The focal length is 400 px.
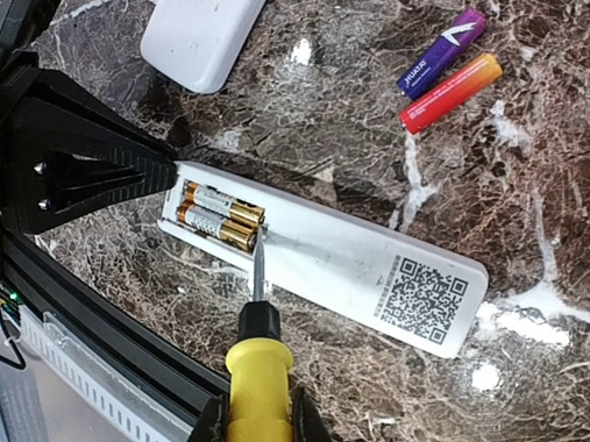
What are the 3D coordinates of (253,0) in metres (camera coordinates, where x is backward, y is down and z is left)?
(-0.153, -0.095, 0.017)

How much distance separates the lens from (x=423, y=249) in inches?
5.45

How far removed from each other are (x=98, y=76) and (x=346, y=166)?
17.3 cm

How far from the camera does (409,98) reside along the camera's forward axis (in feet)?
0.48

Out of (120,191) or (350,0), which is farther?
(120,191)

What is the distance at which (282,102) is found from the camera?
0.17 meters

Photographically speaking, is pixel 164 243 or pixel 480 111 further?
pixel 164 243

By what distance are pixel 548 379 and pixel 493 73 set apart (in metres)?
0.13

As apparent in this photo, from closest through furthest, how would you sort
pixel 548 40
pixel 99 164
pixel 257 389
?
pixel 257 389 → pixel 548 40 → pixel 99 164

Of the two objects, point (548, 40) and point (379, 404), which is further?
point (379, 404)

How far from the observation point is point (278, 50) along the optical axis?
0.17 m

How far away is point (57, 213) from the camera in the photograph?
0.521 ft

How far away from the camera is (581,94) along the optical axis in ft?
0.38

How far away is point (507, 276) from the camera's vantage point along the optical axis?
14.2 centimetres

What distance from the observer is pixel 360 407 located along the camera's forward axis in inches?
7.15

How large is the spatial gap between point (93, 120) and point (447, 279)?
160 mm

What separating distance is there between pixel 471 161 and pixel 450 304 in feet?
0.18

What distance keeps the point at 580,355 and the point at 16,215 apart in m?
0.26

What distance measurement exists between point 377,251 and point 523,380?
3.52 inches

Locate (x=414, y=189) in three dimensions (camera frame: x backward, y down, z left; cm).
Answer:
(-15.3, -1.2, -4.8)

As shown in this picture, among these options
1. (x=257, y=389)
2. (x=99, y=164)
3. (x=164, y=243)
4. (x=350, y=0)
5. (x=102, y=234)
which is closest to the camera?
(x=257, y=389)

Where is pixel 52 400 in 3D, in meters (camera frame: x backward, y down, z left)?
(-0.342, 0.196, 0.255)

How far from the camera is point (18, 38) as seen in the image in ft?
0.36
